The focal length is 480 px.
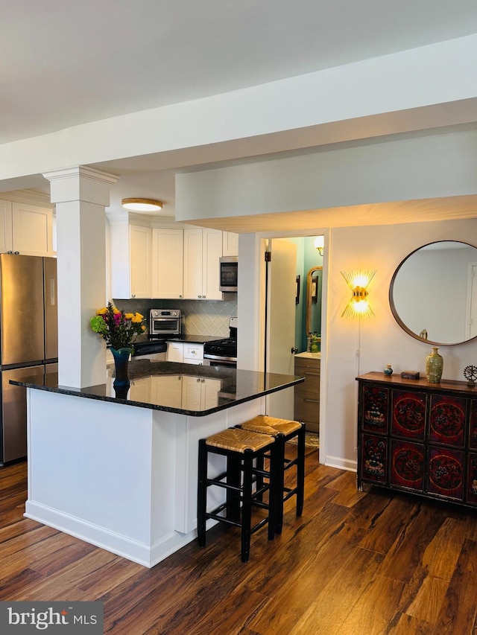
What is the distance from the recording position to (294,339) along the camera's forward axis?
5.16 m

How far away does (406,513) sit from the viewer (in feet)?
10.9

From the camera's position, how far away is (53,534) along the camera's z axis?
2.93m

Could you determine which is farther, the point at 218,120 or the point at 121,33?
the point at 218,120

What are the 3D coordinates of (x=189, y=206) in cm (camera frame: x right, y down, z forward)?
(-37, -85, 363)

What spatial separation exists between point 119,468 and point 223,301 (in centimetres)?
374

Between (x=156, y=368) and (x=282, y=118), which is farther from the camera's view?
(x=156, y=368)

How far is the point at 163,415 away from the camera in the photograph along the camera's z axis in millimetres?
2658

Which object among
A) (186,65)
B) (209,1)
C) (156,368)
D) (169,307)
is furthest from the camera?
(169,307)

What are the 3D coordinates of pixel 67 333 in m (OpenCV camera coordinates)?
(-1.08, 0.10, 3.02)

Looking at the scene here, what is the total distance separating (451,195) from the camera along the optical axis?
2.69 metres

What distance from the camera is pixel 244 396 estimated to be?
2.78m

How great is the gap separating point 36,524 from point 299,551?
1.68m

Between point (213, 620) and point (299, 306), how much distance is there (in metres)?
3.76

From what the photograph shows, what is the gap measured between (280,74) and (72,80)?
966 mm

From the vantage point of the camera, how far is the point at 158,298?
6.09 m

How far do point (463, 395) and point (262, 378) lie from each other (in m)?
1.36

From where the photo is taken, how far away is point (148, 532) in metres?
2.60

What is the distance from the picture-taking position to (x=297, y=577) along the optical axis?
252cm

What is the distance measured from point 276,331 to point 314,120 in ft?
9.39

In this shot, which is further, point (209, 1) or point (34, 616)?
point (34, 616)

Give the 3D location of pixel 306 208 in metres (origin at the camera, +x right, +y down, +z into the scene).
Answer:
(0.45, -0.73, 3.16)

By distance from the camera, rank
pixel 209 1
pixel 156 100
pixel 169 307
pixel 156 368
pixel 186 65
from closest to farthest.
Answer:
1. pixel 209 1
2. pixel 186 65
3. pixel 156 100
4. pixel 156 368
5. pixel 169 307
